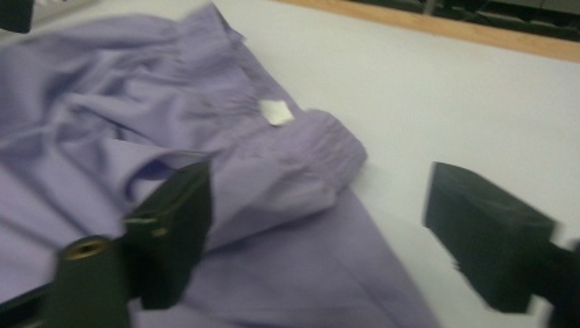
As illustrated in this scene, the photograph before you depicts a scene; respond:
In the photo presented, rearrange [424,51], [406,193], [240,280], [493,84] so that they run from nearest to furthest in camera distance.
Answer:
[240,280]
[406,193]
[493,84]
[424,51]

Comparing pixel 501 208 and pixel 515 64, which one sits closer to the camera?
pixel 501 208

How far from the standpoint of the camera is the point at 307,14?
14.50 inches

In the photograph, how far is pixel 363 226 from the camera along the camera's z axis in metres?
0.17

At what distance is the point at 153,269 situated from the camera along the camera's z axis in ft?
0.21

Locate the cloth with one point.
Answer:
(103, 116)

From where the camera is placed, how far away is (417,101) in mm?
246

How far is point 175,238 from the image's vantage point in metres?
0.07

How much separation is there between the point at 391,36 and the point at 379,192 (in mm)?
216

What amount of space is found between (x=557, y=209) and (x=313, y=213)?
5.61 inches

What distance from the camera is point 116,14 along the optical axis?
389mm

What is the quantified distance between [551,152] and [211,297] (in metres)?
0.24

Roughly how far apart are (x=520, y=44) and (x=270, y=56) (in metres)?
0.29

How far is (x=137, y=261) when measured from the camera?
0.205ft

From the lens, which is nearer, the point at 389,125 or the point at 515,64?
the point at 389,125

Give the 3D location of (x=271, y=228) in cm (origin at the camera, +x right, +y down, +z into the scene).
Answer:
(-1.0, 3.5, 16.1)

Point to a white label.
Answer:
(275, 111)

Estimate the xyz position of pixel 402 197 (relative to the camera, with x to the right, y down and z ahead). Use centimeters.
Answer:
(7.0, 2.1, 18.3)

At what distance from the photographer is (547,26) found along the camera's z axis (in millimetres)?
1587
